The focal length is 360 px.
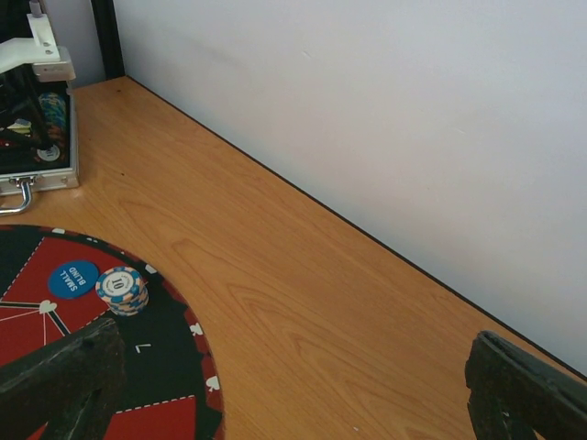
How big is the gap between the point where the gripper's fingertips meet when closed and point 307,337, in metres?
0.31

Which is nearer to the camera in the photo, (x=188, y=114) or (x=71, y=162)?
(x=71, y=162)

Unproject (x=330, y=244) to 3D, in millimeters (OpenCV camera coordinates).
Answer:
(52, 36, 496)

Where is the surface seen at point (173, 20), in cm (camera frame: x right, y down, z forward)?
(-19.7, -32.6, 58.6)

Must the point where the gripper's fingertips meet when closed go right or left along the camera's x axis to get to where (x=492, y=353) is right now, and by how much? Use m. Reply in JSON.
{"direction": "right", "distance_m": 0.045}

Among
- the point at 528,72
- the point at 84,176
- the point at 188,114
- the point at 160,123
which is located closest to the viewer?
the point at 528,72

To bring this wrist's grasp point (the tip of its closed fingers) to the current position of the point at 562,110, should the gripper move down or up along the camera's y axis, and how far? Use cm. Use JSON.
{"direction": "up", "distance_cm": 13.0}

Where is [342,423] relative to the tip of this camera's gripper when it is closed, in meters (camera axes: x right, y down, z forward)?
(0.045, 0.162, 0.241)

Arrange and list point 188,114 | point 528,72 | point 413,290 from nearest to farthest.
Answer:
point 528,72, point 413,290, point 188,114

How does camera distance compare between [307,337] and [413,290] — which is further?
[413,290]

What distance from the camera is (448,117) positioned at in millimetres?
385

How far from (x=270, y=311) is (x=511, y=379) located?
348 millimetres

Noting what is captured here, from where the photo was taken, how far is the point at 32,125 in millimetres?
466

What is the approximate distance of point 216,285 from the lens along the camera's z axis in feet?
1.38

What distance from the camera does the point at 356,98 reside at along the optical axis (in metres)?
0.44

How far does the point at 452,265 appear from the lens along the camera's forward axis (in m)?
0.47

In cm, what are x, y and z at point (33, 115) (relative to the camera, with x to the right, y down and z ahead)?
(-32.9, -13.1, 44.9)

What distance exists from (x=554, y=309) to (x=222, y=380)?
1.252 feet

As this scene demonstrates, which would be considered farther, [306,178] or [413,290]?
[306,178]

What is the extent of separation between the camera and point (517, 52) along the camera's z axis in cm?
32.0

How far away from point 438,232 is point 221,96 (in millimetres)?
404

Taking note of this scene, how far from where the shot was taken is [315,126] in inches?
19.87

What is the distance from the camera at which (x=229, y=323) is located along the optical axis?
0.39 m

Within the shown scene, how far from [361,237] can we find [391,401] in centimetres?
22.0

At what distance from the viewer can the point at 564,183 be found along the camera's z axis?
346 millimetres

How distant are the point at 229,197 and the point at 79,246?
20.2 cm
